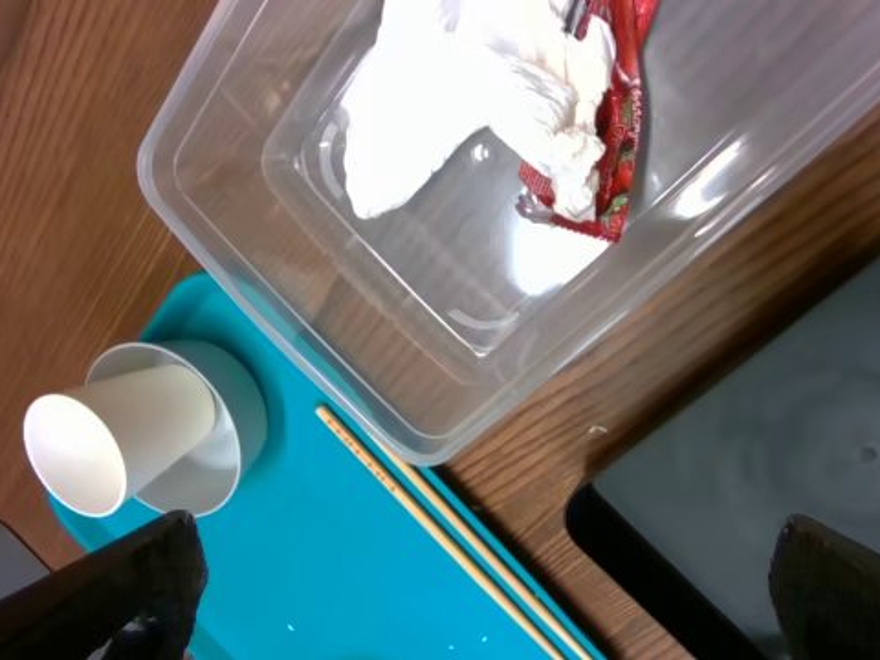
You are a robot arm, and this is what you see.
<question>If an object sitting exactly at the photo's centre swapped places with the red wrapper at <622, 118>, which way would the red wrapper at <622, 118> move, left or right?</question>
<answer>left</answer>
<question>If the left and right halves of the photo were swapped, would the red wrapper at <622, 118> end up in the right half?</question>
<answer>no</answer>
